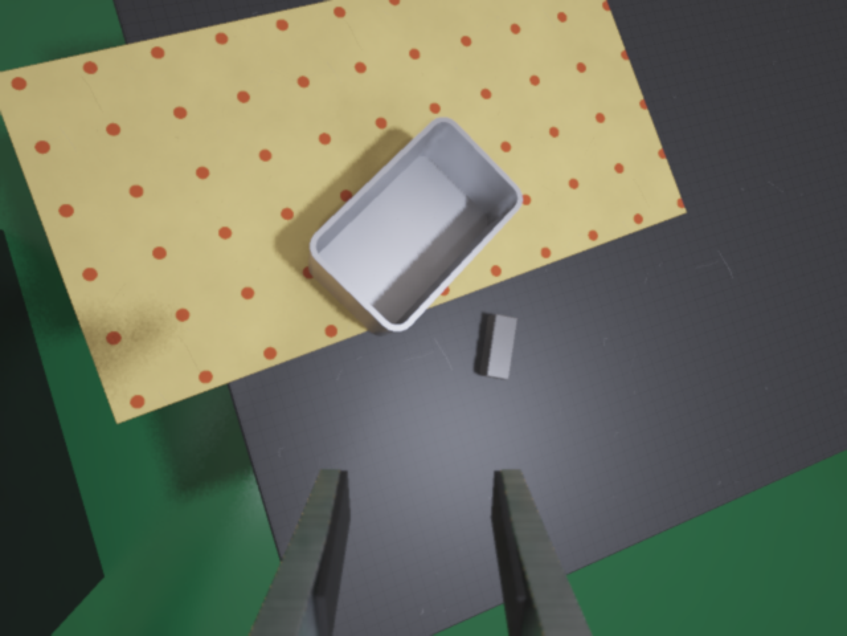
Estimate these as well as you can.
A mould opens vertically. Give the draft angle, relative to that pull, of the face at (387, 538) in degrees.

90

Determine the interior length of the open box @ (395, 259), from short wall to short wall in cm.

13.6

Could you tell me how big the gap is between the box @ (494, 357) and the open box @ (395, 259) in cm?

4.9

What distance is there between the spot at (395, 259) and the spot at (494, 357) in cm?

11.2

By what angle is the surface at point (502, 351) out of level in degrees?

0

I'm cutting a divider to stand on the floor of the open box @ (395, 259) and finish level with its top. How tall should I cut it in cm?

6.7

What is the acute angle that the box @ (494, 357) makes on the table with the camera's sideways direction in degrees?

80

